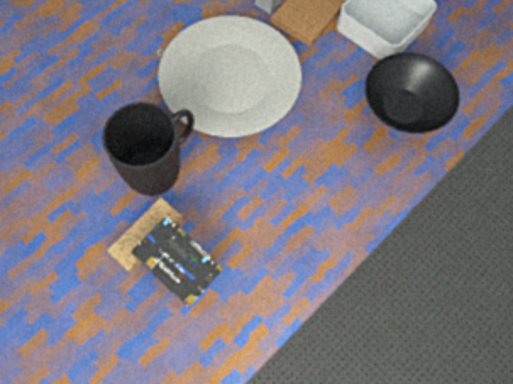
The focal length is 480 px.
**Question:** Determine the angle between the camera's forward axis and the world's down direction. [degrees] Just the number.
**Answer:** 23

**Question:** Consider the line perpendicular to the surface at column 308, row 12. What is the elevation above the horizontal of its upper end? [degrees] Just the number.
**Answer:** 90

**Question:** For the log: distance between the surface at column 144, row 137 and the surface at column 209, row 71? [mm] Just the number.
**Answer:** 157

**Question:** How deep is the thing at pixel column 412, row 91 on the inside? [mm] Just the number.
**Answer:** 37

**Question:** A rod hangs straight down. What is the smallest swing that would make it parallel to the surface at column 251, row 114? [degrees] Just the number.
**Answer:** 76

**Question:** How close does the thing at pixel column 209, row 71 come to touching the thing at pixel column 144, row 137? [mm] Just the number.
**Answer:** 20

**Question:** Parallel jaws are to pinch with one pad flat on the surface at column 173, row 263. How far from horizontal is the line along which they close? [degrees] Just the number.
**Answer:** 75

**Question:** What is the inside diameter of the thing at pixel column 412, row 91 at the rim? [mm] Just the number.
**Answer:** 133

